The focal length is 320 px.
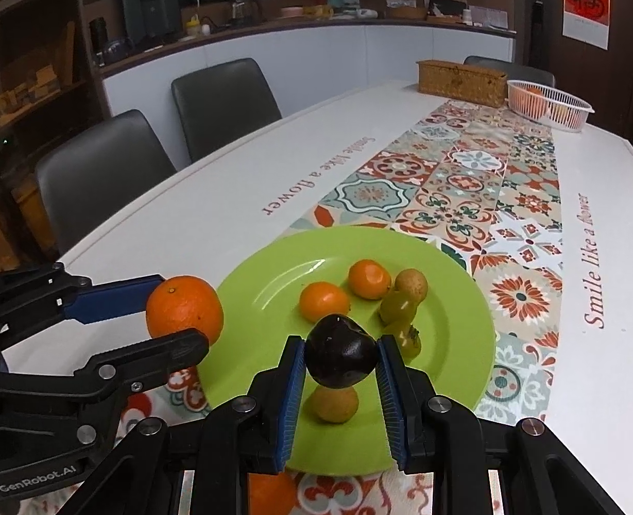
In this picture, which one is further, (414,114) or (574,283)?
(414,114)

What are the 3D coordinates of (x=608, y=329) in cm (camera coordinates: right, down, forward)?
(25.9, 6.5, 18.9)

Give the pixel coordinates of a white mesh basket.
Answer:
(550, 105)

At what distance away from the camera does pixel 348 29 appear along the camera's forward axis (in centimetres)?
141.6

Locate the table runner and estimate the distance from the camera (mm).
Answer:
(485,193), 364 mm

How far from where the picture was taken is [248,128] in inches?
40.42

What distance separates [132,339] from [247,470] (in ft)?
0.787

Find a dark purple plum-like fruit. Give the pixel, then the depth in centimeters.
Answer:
(340, 358), 10.5 centimeters

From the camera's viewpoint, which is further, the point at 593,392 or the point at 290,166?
the point at 290,166

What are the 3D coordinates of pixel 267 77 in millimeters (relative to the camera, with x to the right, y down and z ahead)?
(-212, -733, 1144)

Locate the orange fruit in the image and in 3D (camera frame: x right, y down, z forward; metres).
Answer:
(270,497), at (-0.026, 0.120, 0.125)

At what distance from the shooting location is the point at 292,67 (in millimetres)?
1229

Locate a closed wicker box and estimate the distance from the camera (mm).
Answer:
(462,82), 705 mm

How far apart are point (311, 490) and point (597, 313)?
0.280m

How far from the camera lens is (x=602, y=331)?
188mm

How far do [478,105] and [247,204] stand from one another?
2.285 feet

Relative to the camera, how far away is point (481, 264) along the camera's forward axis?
0.271m

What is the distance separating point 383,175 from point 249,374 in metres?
0.319

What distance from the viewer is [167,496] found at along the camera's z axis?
52 millimetres

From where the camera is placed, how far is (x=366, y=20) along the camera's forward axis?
4.878 ft

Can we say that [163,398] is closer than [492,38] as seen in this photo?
Yes

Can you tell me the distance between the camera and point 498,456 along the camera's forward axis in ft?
0.190
